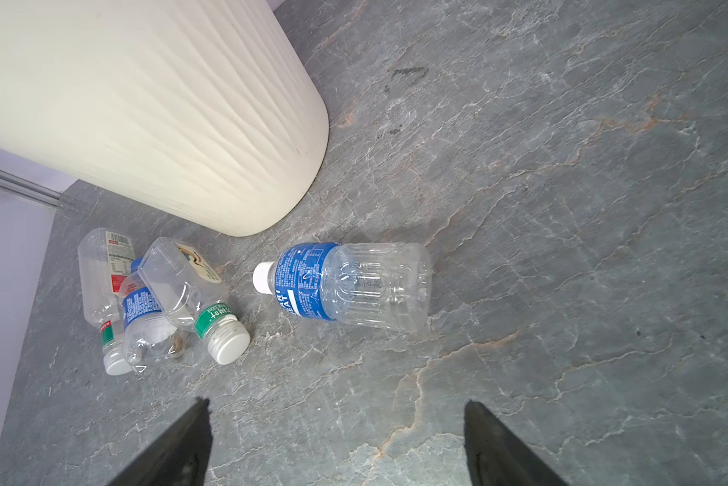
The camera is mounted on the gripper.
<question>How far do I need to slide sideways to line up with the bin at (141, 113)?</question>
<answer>left 13.1 centimeters</answer>
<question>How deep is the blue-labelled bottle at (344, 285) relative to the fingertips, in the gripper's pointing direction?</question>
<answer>~12.3 centimeters</answer>
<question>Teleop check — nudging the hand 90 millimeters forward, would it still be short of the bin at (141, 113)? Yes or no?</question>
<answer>yes</answer>
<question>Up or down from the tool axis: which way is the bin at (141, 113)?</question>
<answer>up</answer>
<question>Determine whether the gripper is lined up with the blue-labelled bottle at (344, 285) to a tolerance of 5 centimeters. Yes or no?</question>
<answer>yes</answer>
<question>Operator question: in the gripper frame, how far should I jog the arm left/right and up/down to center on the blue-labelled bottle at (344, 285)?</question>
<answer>right 0.8 centimeters, then down 3.2 centimeters</answer>
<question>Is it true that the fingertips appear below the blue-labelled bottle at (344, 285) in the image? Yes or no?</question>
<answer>yes</answer>
